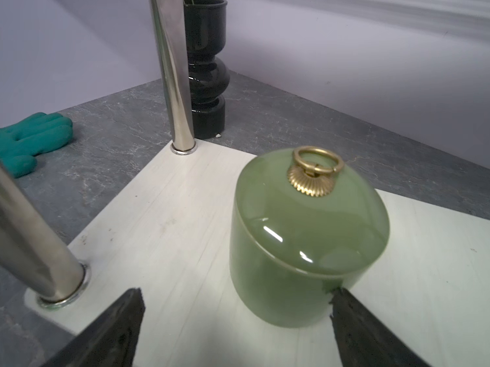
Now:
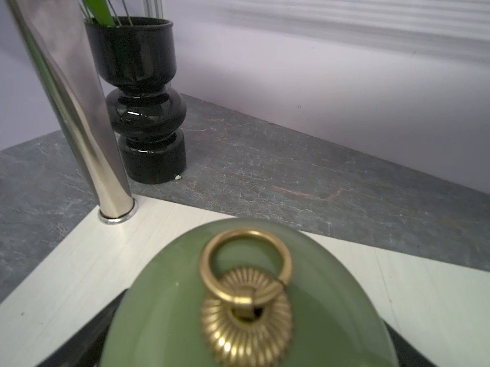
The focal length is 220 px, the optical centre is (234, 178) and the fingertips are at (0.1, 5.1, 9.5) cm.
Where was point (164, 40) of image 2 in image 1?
[219, 17]
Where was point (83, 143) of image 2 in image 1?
[173, 91]
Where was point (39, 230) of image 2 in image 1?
[117, 163]
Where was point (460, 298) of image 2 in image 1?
[434, 226]
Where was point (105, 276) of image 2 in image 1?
[182, 183]
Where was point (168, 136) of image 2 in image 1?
[213, 99]
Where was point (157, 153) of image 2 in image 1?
[203, 113]
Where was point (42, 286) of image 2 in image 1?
[144, 184]
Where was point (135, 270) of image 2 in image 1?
[201, 182]
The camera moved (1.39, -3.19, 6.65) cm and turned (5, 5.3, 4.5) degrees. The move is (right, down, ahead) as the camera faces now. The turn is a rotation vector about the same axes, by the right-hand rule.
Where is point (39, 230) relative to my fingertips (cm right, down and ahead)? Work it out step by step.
Match in image 1: (117, 163)
Lens distortion: small
Corrected for the turn = (117, 163) rotated by (-5, -5.3, -4.5) degrees = (89, 192)
Parallax in x = 89 − 39 = 50 px
Pixels from centre = 89 − 234 = -145 px
Depth = (focal length × move right − pixels from centre × move ahead) ÷ parallax = (220 × 1.39 − (-145) × 6.65) ÷ 50 = (305.8 − (-964.25)) ÷ 50 = 1270.05 ÷ 50 = 25.4 cm
Right of the camera ≈ -22.7 cm
Down from the camera ≈ 5.6 cm
From the fingertips = (right, down, depth) − fingertips = (-22.7, 5.6, 25.4) − (0.1, 5.1, 9.5) = (-22.8, 0.5, 15.9) cm
Between the fingers? no
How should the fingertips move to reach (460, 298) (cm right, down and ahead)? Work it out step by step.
Match in image 1: (434, 226)
Lens distortion: small
Corrected for the turn = (434, 226) rotated by (-5, -5.3, -4.5) degrees = (406, 228)
Parallax in y = 228 − 298 = -70 px
Pixels from centre = 228 − 178 = 50 px
Depth = (focal length × move down − pixels from centre × move ahead) ÷ parallax = (220 × (-3.19) − 50 × 6.65) ÷ (-70) = (-701.8 − 332.5) ÷ (-70) = -1034.3 ÷ (-70) = 14.8 cm
Right of the camera ≈ 15.2 cm
Down from the camera ≈ 7.7 cm
From the fingertips = (right, down, depth) − fingertips = (15.2, 7.7, 14.8) − (0.1, 5.1, 9.5) = (15.1, 2.6, 5.3) cm
Between the fingers? no
